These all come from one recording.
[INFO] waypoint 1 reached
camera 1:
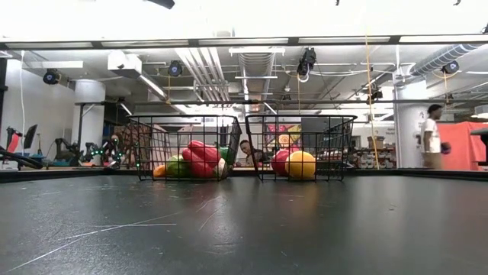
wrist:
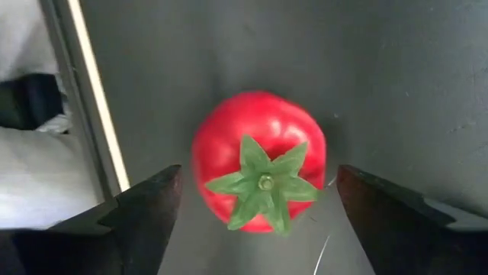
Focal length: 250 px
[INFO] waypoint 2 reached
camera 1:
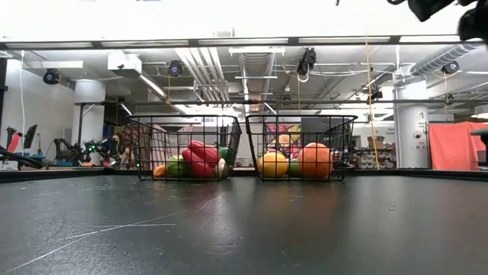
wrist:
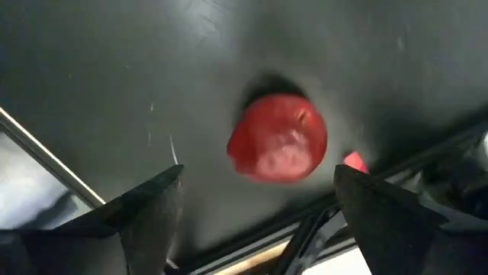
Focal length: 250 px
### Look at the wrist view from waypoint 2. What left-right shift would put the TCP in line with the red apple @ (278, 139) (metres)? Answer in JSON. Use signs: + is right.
{"right_m": 0.017}

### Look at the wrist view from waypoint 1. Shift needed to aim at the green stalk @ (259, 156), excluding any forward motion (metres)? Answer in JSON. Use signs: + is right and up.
{"right_m": -0.004, "up_m": 0.013}

